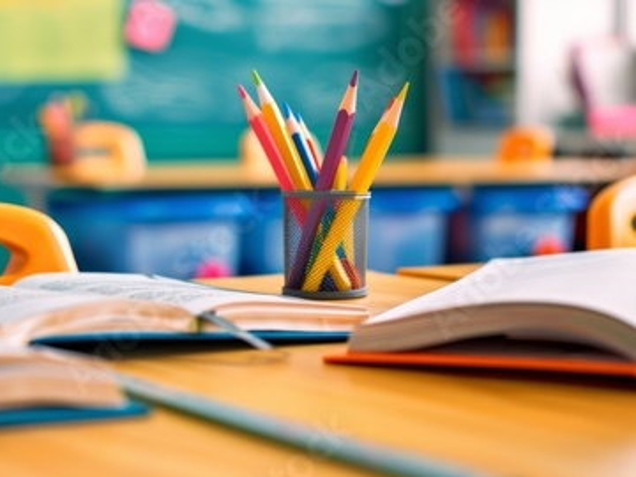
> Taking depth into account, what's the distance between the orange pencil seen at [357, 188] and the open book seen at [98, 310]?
34 centimetres.
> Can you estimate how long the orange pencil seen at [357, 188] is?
17 centimetres.
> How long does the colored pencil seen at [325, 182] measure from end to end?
17 centimetres.
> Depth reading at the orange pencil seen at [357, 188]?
153 centimetres.
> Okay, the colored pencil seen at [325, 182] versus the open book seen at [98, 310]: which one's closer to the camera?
The open book.
